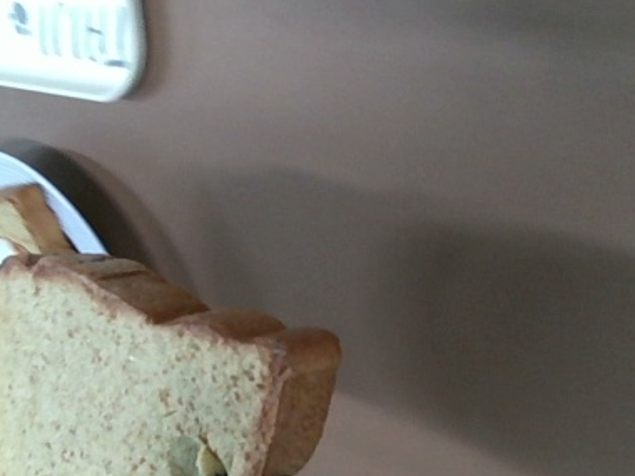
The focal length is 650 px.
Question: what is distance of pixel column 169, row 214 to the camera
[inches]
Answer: Roughly 14.3 inches

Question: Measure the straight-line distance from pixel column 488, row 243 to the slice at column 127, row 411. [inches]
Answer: Roughly 6.3 inches

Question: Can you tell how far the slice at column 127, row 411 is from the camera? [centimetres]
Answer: Roughly 15.9 centimetres

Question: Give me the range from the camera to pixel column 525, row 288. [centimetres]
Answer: Roughly 25.9 centimetres

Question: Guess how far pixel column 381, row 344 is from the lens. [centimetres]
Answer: Roughly 31.0 centimetres

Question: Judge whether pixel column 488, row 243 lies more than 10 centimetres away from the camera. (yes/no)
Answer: Yes

